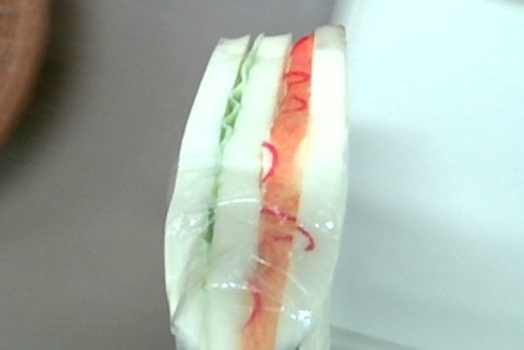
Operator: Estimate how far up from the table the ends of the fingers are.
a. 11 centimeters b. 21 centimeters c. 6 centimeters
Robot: b. 21 centimeters
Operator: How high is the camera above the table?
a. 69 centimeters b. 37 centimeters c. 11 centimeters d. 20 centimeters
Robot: b. 37 centimeters
